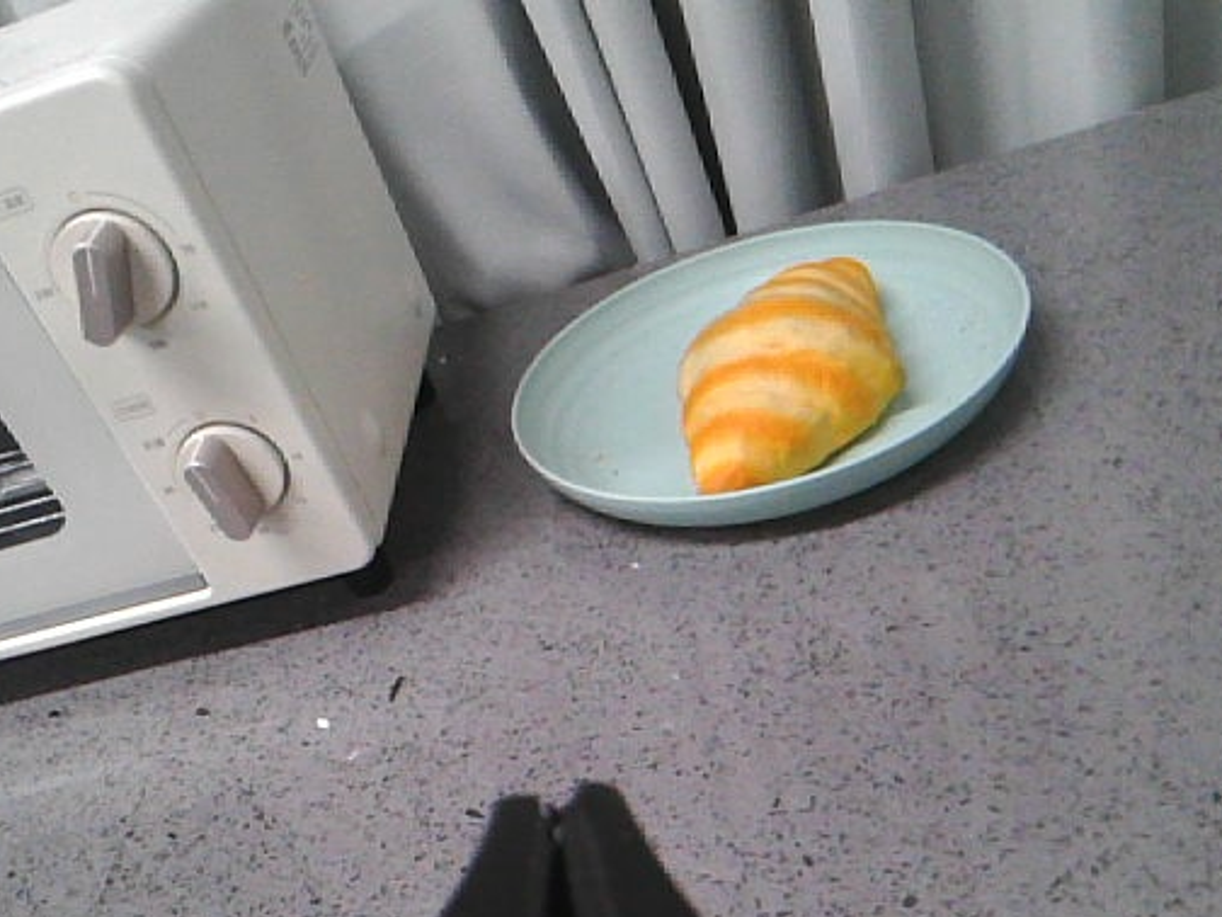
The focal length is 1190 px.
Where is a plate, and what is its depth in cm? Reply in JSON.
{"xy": [595, 411], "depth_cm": 50.5}
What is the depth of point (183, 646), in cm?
47.4
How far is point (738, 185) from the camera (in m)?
0.629
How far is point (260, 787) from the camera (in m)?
0.395
